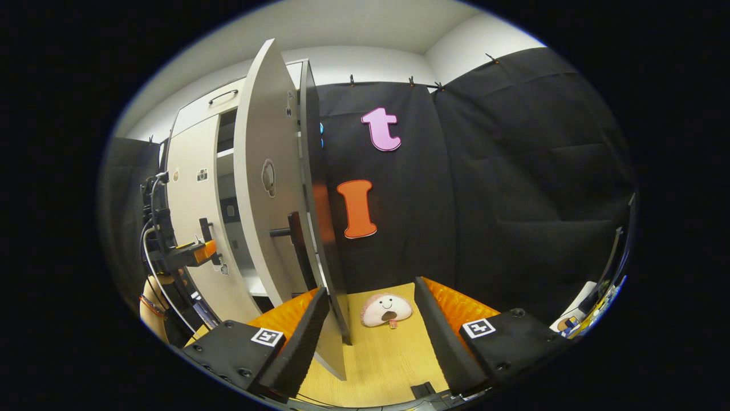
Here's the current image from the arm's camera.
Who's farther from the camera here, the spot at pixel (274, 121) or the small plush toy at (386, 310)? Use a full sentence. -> Ranking the spot at pixel (274, 121) and the small plush toy at (386, 310) by depth, the farther comes out as the small plush toy at (386, 310).
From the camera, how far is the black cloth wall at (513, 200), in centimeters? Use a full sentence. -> The camera sees the black cloth wall at (513, 200) at a depth of 71.7cm.
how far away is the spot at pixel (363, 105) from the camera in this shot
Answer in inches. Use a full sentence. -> The distance between the lens and the spot at pixel (363, 105) is 37.2in.
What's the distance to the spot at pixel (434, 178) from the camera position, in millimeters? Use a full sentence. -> The camera sees the spot at pixel (434, 178) at a depth of 1041mm.
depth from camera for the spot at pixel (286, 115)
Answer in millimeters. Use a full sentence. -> Along the camera's viewing axis, the spot at pixel (286, 115) is 310mm out.
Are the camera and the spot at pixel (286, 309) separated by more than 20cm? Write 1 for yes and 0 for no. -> 0
